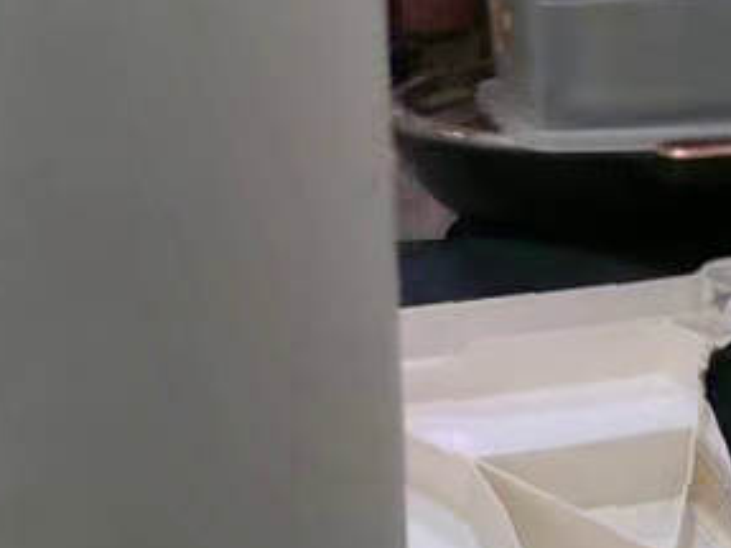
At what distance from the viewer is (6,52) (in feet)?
0.160

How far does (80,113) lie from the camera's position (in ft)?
0.167

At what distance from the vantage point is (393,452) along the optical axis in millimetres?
68

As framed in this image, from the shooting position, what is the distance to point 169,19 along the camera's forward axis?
0.052m
